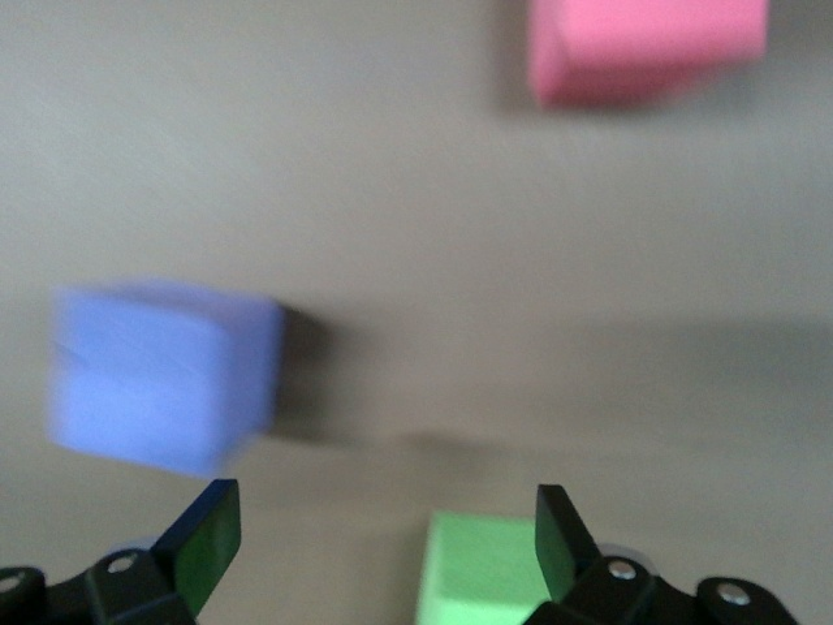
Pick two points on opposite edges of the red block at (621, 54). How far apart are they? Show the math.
Physical size ≈ 9.4 cm
Edge pixels: (527, 54), (763, 54)
Size in pixels = 763 − 527 = 236 px
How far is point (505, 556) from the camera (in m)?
0.21
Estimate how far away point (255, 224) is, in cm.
22.1
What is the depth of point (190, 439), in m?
0.17
